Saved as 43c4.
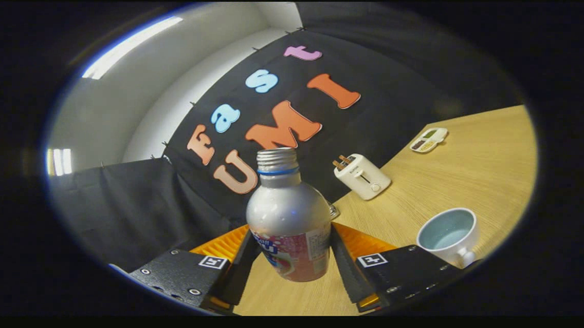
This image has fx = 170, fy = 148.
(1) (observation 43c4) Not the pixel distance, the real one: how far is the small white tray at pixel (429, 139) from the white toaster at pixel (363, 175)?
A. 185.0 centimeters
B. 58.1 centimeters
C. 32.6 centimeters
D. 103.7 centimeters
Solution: C
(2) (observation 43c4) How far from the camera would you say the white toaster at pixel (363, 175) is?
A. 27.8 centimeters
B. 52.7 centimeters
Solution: B
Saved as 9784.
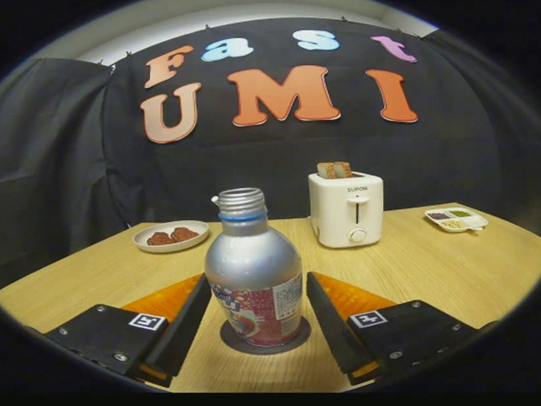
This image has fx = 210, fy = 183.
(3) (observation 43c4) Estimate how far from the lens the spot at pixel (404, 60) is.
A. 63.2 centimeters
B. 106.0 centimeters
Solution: A
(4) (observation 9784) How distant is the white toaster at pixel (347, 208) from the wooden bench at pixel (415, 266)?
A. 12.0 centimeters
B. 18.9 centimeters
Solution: B
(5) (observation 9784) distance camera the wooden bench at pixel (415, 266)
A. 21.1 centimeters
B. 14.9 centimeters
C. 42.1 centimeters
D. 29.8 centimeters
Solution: D
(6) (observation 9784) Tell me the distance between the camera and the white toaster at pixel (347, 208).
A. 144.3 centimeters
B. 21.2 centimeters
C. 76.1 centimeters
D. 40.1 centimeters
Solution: D
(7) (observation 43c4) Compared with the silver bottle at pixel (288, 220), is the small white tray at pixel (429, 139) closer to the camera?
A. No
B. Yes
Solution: A
